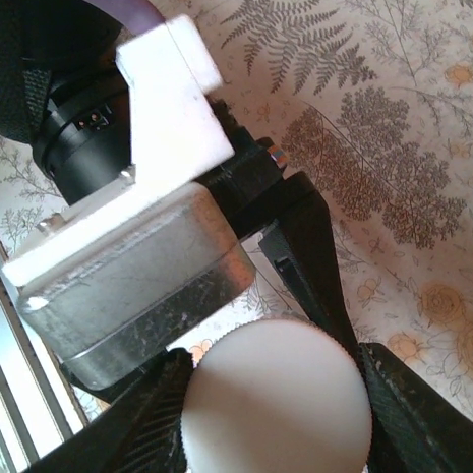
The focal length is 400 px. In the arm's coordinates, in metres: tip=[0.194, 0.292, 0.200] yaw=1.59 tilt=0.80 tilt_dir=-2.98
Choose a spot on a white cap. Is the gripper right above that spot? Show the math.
White cap: at (276, 402)
Where the gripper would land: (276, 365)
Offset right in the image ~ 0.002 m
Offset up in the image ~ -0.007 m
Image right, in the arm's axes = (cos(yaw), sin(yaw)) = (cos(1.59), sin(1.59)) = (-0.019, 1.000)
Image up, in the arm's axes = (-sin(yaw), cos(yaw)) = (-1.000, -0.019)
Move = offset right * image right + offset up * image up = 0.002 * (-0.019, 1.000) + (-0.007) * (-1.000, -0.019) = (0.007, 0.002) m
Goal = tip + move = (0.194, 0.292) + (0.007, 0.002) = (0.201, 0.294) m
Length of the move = sqrt(0.007**2 + 0.002**2) = 0.007 m
Lined up (within 0.02 m)? 0.007 < 0.02, so yes
